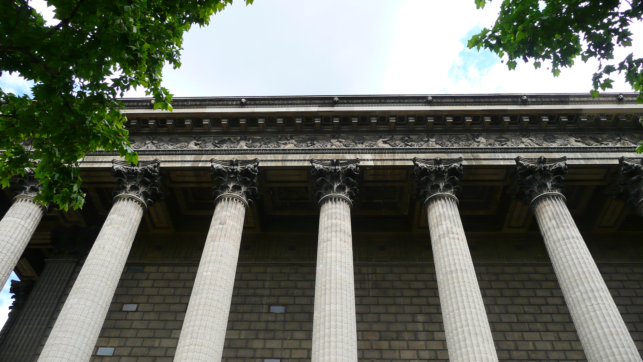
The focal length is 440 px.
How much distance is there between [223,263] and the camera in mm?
13992

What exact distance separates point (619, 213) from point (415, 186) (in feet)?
31.9

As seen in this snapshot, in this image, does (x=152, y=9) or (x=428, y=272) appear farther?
(x=428, y=272)

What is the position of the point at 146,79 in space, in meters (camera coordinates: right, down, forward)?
(-4.00, -2.32, 10.16)

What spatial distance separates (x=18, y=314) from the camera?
19.8m

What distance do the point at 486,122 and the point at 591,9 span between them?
28.4 feet

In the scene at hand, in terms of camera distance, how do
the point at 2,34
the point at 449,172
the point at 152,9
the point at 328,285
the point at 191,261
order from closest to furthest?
the point at 2,34
the point at 152,9
the point at 328,285
the point at 449,172
the point at 191,261

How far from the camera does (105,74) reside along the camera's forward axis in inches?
358

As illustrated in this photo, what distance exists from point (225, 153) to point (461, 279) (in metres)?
10.1

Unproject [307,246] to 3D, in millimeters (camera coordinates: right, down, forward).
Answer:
(-619, 2992, 20234)

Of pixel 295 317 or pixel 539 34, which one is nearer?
pixel 539 34

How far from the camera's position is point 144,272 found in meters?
19.7

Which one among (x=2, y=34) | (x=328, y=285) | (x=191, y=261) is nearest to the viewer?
(x=2, y=34)

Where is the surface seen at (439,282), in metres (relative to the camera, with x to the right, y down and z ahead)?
(3.62, 3.09, 13.62)

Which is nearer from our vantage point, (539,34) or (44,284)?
(539,34)

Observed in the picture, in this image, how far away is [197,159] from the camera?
17.7 metres

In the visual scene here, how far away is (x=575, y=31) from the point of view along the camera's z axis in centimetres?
1002

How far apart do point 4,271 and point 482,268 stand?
699 inches

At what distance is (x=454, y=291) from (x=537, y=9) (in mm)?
7703

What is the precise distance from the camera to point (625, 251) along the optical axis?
19781 millimetres

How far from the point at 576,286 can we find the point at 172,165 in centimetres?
1458

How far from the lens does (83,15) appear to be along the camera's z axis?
8.57 m

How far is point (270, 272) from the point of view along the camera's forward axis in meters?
19.4
